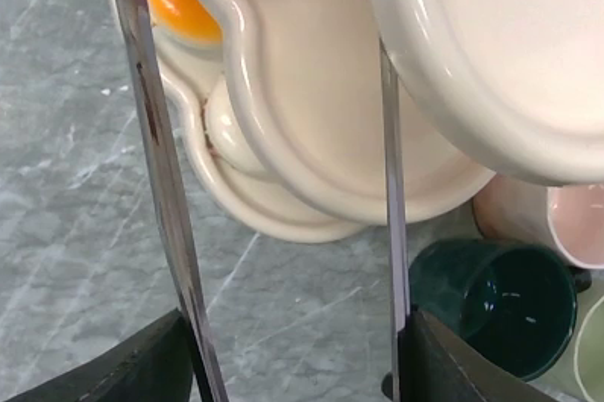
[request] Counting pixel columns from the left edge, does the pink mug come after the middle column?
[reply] yes
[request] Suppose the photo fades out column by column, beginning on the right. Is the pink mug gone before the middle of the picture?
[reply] yes
